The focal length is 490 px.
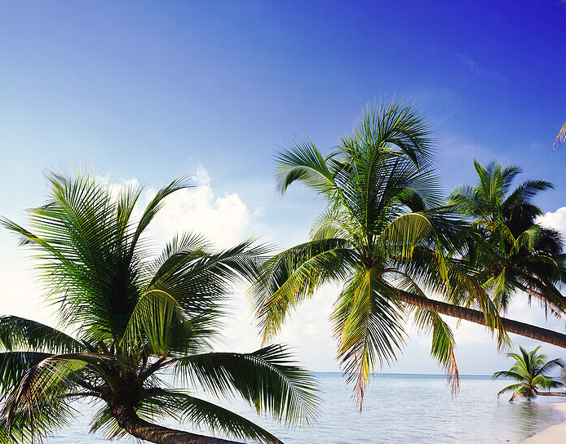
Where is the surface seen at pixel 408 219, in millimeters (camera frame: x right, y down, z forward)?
(1758, -23, 6715)

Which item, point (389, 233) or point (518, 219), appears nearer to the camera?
point (389, 233)

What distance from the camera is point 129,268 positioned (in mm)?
7301

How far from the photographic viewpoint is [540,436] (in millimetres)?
16530

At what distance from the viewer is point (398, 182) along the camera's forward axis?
25.4 feet

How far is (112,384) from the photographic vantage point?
6.17m

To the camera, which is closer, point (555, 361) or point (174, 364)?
point (174, 364)

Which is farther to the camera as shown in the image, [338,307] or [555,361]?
[555,361]

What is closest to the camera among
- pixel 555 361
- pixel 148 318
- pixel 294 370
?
pixel 148 318

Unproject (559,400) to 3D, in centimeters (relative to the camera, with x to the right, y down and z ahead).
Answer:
(2163, 1397, 3596)

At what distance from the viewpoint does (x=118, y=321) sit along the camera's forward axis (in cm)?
689

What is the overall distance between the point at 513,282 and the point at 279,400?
8.91m

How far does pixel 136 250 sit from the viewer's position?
7.46m

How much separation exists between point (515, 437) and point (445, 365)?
12820mm

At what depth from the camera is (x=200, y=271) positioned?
6.77 m

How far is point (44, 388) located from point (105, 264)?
271 centimetres

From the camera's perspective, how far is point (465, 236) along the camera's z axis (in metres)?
7.36

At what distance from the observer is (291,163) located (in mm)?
8525

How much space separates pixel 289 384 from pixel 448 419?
20796mm

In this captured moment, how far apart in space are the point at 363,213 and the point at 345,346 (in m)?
2.21

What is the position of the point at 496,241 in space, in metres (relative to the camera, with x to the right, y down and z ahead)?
(6.12, 0.58, 13.53)

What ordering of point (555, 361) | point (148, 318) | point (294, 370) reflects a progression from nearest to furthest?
1. point (148, 318)
2. point (294, 370)
3. point (555, 361)

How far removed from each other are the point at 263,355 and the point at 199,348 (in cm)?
113
